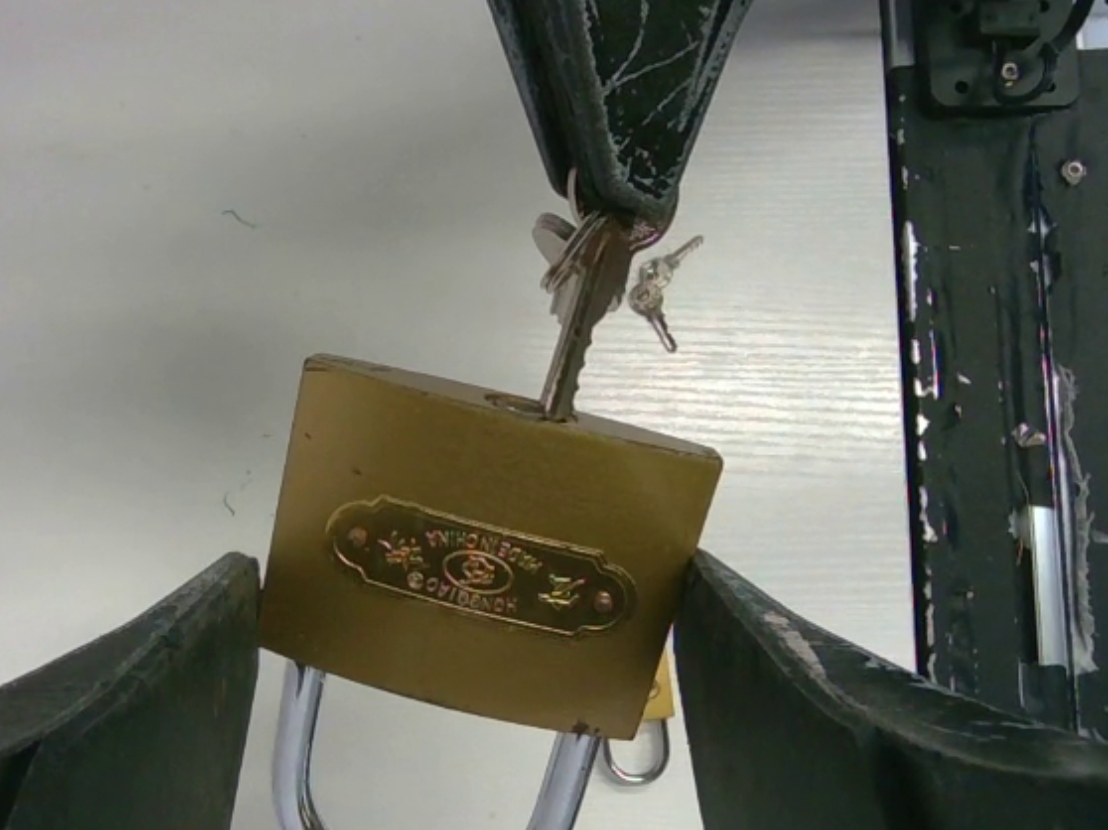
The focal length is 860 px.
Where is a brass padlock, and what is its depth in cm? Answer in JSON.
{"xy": [487, 527], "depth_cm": 13.1}
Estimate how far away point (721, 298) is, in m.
0.396
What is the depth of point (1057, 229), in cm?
39.2
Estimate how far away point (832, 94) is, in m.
0.406
